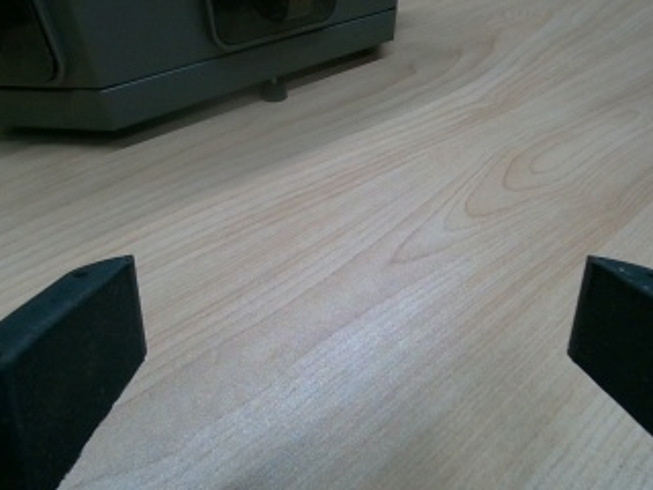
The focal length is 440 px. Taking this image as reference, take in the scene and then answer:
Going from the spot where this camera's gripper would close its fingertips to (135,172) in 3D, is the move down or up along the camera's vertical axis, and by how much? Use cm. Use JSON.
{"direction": "up", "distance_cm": 4.4}

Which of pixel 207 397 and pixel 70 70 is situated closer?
pixel 207 397

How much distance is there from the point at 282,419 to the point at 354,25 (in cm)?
25.9

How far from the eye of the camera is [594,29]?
0.398 m

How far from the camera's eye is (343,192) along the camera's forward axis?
0.213m

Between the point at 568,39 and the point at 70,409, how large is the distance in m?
0.440

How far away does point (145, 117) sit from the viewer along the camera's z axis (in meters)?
0.230

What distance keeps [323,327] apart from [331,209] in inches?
2.58

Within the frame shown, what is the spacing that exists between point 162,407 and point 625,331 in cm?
12.2

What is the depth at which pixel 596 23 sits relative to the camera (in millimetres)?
410

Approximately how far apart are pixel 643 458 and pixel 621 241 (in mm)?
97

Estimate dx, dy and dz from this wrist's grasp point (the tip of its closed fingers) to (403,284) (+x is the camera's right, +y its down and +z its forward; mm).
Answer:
(24, 8, 59)

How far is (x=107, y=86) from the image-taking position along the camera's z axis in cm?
20.7

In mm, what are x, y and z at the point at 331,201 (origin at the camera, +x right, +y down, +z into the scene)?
(2, -20, 208)

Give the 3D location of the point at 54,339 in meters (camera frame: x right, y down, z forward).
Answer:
(-0.040, 0.014, 0.064)

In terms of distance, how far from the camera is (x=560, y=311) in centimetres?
16.5

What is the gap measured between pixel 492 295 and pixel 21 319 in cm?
15.2

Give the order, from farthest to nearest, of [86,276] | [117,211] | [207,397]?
[117,211] → [207,397] → [86,276]

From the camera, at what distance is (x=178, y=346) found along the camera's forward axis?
150 mm

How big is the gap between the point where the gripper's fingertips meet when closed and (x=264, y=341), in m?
0.054

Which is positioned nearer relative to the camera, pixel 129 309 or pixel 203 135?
pixel 129 309

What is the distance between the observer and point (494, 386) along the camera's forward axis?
142mm

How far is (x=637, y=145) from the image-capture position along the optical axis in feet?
0.820

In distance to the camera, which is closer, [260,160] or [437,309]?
[437,309]

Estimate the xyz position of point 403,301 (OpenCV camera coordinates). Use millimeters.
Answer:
(28, 21, 167)

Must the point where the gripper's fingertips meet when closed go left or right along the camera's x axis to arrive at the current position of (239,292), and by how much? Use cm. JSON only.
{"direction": "left", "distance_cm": 3.8}

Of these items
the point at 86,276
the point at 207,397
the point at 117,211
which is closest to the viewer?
the point at 86,276
